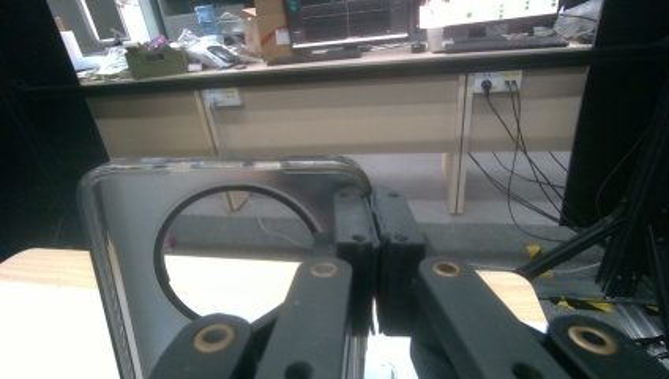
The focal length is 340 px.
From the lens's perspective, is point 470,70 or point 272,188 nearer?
point 272,188

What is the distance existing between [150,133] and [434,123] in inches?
55.88

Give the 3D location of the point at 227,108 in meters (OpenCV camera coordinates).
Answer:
(-0.507, -0.389, 1.630)

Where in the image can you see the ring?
(229, 237)

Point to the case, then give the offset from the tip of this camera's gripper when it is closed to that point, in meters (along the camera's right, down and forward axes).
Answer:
(127,261), offset (-0.091, 0.022, 0.023)

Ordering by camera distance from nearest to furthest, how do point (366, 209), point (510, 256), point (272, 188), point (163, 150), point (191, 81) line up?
1. point (366, 209)
2. point (272, 188)
3. point (191, 81)
4. point (510, 256)
5. point (163, 150)

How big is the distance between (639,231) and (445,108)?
782 millimetres

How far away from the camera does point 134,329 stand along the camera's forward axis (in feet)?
0.475

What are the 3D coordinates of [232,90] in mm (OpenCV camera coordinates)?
(-470, -457, 1581)

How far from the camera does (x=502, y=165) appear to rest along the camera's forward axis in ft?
6.612

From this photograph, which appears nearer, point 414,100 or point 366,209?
point 366,209

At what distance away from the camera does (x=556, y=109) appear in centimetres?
132.8

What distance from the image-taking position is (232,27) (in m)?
1.907

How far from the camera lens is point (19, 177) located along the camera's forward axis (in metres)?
1.202

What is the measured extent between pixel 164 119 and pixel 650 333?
2064mm

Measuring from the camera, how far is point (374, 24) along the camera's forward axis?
1654 millimetres

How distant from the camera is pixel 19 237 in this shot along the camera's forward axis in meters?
1.215

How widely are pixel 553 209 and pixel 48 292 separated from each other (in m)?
1.836

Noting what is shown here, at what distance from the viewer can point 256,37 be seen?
1.749m
